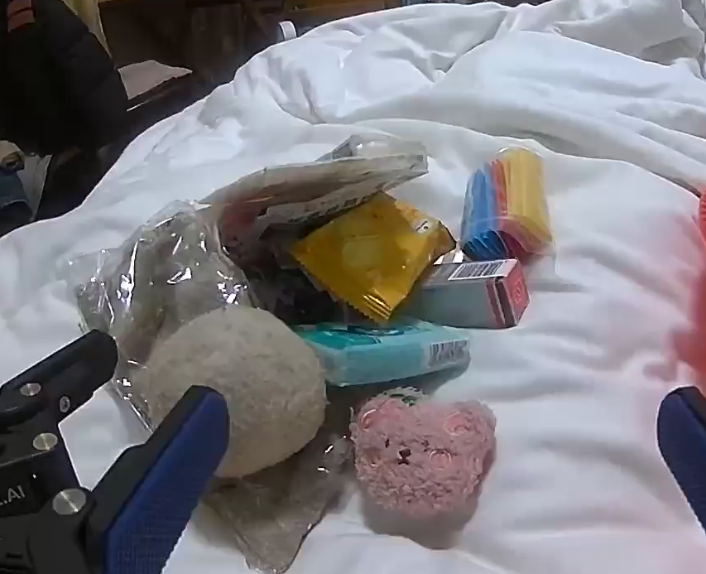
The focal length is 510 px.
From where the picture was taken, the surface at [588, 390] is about 207 mm away.
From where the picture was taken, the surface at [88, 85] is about 1135 mm away.
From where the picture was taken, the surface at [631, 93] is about 516 mm away.
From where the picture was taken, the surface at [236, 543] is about 184 mm away.
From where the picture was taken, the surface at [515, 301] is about 244 mm away.
